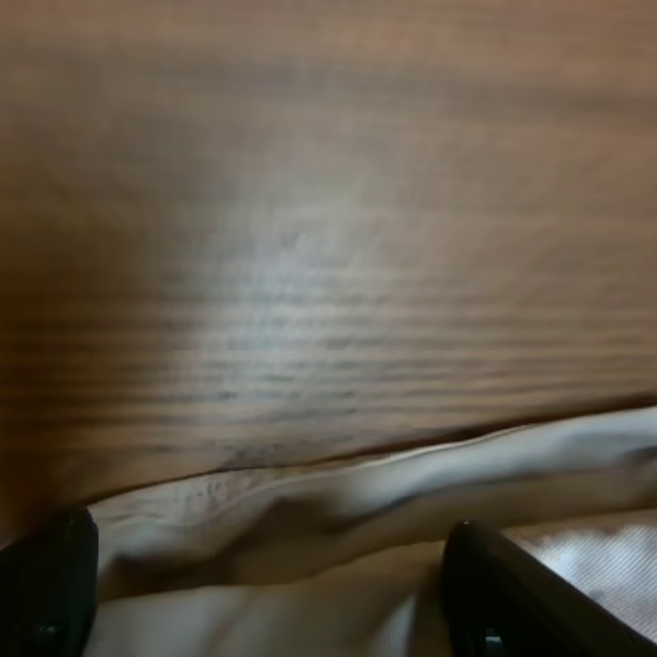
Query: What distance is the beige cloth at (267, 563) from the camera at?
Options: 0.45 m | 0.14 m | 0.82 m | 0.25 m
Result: 0.14 m
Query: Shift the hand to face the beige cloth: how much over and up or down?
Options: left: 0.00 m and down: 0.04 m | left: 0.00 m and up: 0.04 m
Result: left: 0.00 m and down: 0.04 m
